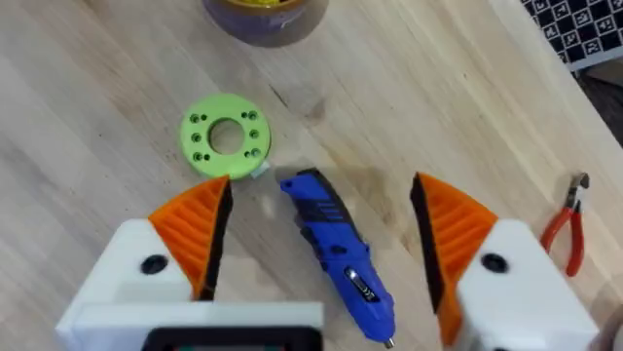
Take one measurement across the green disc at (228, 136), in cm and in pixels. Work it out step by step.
True size ≈ 8.8 cm
Edge pixels: (180, 136), (270, 136)
Apparent size = 270 − 180 = 90 px
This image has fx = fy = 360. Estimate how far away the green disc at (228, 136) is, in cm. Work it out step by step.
Depth = focal length × true size ÷ apparent size = 360 × 8.8 ÷ 90 = 35.2 cm
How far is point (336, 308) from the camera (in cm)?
40.4
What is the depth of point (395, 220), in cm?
41.7
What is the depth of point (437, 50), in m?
0.426
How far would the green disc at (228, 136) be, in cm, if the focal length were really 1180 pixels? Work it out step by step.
Depth = focal length × true size ÷ apparent size = 1180 × 8.8 ÷ 90 = 115.4 cm
